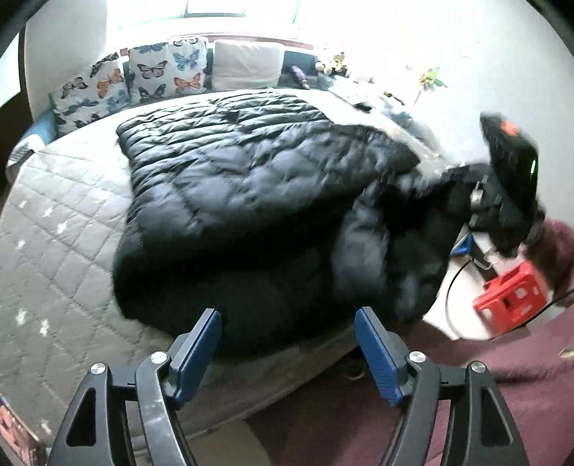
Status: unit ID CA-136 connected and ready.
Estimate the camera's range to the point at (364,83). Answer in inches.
About 75 inches.
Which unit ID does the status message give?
The unit ID is CA-136.
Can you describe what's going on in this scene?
A black puffer jacket is spread out on a quilted, star-patterned bed, with pillows at the far end, some of them printed with butterflies. Another black gripper on the right is by part of the jacket, while two gripper fingers reach in from the bottom of the view. A red object and a cable are visible off to the right of the bed.
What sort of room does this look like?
A bedroom.
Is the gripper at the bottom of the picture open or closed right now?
The gripper is open, with its two fingers apart.
